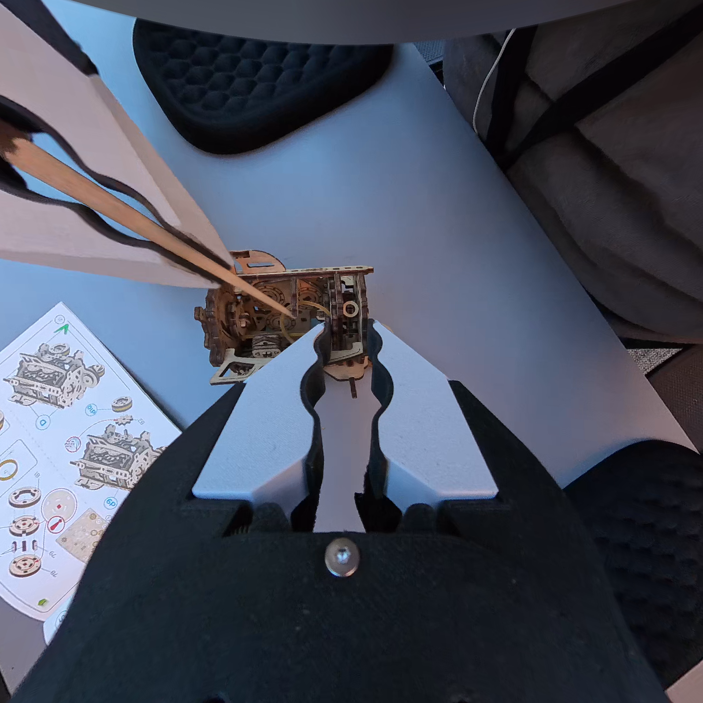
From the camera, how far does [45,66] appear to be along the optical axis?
82 millimetres

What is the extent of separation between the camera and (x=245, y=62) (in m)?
0.210

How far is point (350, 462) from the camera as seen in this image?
0.208 metres

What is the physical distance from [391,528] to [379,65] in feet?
1.122

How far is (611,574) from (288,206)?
0.335 metres

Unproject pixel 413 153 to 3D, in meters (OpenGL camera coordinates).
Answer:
(0.048, 0.155, -0.231)

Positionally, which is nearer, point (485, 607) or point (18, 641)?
point (485, 607)

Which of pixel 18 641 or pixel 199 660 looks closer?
pixel 199 660

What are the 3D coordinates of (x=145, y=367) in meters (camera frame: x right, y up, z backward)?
(-0.144, -0.011, -0.205)

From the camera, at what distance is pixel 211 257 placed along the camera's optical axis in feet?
0.394

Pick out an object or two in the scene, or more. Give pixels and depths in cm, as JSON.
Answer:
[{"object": "instruction sheet", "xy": [57, 449], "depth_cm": 19.5}, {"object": "stick", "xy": [152, 224], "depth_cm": 10.8}, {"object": "small wooden gear model", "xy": [352, 293], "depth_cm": 15.5}, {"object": "grey table", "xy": [437, 235], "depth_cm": 22.7}]

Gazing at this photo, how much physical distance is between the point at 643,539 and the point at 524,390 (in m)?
0.118

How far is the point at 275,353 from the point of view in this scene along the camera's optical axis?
152mm

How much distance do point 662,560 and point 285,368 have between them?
0.280 metres

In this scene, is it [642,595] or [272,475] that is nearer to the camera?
[272,475]

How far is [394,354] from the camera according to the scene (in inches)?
4.25

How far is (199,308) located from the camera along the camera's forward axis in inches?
5.65

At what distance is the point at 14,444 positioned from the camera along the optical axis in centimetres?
19.5
